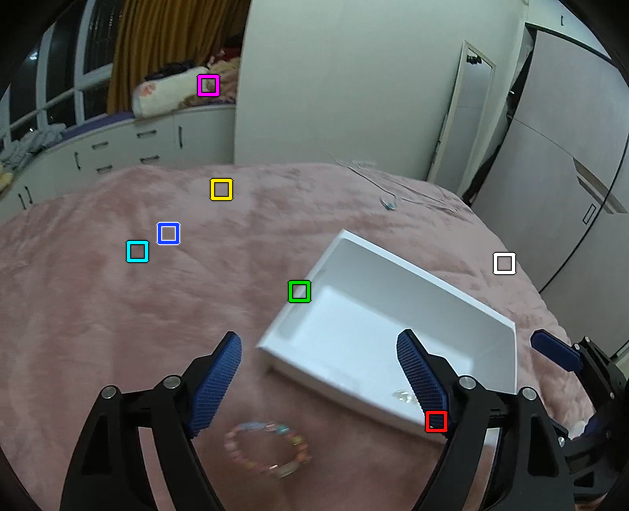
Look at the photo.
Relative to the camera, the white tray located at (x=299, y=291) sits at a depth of 23 centimeters.
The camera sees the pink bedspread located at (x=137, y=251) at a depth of 31 centimeters.
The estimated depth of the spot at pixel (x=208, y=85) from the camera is 92 centimeters.
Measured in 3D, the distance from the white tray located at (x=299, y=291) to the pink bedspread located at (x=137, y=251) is 29 centimeters.
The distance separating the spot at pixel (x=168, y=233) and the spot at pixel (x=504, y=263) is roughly 77 centimeters.
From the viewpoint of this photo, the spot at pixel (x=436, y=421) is 6 centimeters away.
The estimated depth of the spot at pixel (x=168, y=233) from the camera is 35 centimeters.
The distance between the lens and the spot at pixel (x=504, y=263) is 50 centimeters.
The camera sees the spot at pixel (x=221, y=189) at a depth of 48 centimeters.
